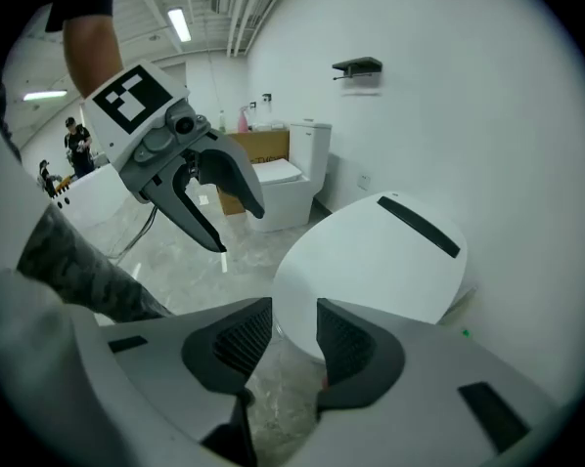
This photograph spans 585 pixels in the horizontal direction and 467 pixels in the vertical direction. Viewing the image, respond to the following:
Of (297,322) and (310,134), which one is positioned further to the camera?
(310,134)

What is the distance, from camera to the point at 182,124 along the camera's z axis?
94 millimetres

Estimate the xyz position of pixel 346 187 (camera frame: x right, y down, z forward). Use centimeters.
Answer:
(37.0, -31.4, 95.0)

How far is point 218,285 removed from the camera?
76.5 centimetres

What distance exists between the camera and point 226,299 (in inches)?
27.98

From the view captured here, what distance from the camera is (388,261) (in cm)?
33.1

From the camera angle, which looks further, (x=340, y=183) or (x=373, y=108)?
(x=340, y=183)

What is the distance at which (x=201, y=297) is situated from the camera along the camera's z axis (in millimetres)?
700

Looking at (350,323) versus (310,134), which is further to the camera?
(310,134)

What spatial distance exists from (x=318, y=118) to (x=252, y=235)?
3.488ft

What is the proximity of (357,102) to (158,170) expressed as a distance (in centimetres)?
100.5

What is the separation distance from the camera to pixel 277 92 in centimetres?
148.5

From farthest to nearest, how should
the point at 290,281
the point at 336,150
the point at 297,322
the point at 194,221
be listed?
the point at 336,150 → the point at 290,281 → the point at 297,322 → the point at 194,221

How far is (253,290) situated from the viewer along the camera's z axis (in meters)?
0.763

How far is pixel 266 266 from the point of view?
2.917 ft

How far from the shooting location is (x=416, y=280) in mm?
285

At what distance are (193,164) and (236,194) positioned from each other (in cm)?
5.9

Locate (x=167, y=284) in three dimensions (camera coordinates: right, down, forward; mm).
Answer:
(-749, 318, 721)

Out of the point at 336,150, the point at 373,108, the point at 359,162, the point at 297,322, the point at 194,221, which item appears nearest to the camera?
the point at 194,221

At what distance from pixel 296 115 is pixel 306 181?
36.51 inches

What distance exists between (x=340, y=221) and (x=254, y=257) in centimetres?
65.9

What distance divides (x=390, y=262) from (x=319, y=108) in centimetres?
120.4

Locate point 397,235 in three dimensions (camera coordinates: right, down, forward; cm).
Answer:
(30.3, 1.0, 37.8)
